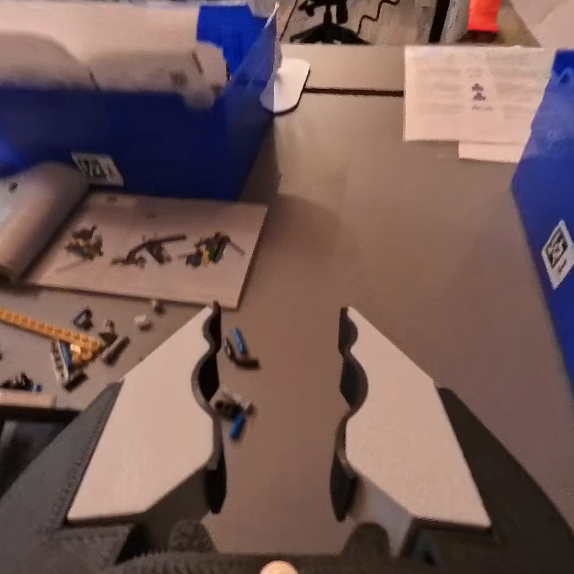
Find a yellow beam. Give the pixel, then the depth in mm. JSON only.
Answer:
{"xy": [41, 328], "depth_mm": 261}

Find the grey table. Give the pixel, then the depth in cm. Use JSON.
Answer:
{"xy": [385, 236], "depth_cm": 32.5}

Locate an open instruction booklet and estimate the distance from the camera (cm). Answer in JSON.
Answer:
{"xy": [156, 254], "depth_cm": 31.3}

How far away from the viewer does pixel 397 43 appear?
8.551ft

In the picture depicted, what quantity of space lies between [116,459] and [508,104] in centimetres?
56.5

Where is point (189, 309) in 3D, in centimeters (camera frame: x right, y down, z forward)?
(-7.7, 2.1, 27.6)

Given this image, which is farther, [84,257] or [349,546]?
[84,257]

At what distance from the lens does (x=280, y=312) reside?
27.1 cm

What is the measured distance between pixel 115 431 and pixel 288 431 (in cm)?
15.1

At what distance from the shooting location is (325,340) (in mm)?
252

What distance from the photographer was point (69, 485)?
0.061 metres

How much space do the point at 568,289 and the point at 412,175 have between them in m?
0.193

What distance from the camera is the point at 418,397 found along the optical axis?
8.5 centimetres

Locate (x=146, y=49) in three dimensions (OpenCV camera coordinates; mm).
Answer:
(-95, -154, 266)

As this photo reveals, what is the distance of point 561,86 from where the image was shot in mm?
286

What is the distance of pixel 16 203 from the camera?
325mm

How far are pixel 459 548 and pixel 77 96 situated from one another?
0.365 meters

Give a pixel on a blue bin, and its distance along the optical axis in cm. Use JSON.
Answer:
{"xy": [87, 135], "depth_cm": 32.9}

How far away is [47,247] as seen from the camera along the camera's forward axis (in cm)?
32.4
